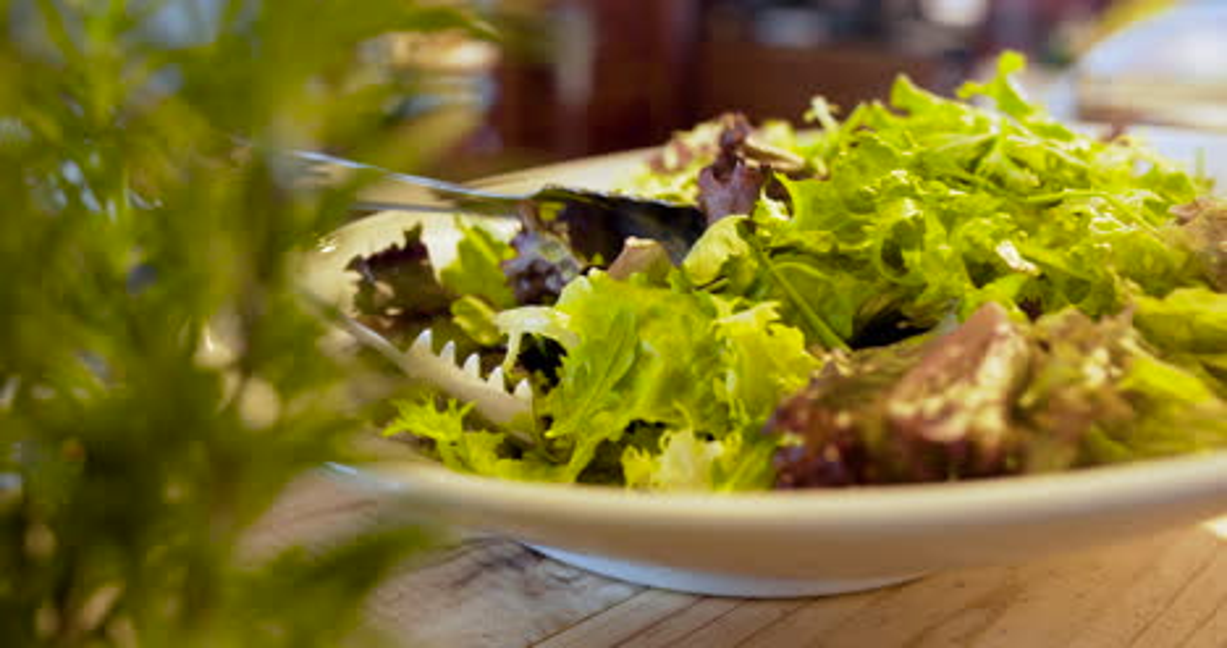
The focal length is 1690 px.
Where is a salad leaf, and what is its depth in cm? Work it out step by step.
Position in the image: (662, 376)
Endpoints: (512, 347), (798, 386)
Apparent span = sqrt((798 - 512)**2 + (386 - 347)**2) = 289 px
Real span ~ 8.0 cm
Distance from the camera = focal length * real span / apparent span = 1690 * 8.0 / 289 = 46.8 cm
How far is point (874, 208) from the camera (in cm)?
51.9
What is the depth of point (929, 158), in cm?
56.2
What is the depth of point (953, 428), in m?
0.390
